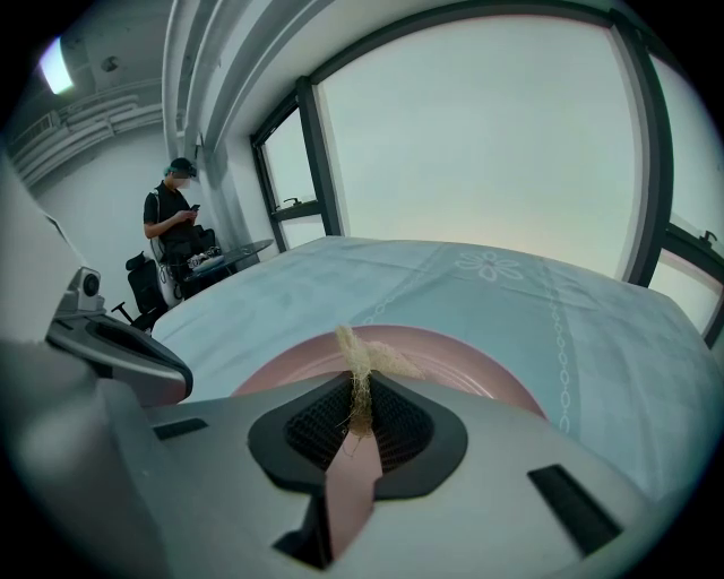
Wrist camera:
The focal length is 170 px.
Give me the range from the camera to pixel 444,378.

5.6 inches

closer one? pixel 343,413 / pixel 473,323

pixel 343,413

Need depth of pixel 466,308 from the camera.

9.2 inches

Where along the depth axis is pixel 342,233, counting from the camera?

48.6 inches

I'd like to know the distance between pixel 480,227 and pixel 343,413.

33.9 inches

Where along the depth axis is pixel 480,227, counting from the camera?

25.8 inches

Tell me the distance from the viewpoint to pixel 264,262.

24.2 inches

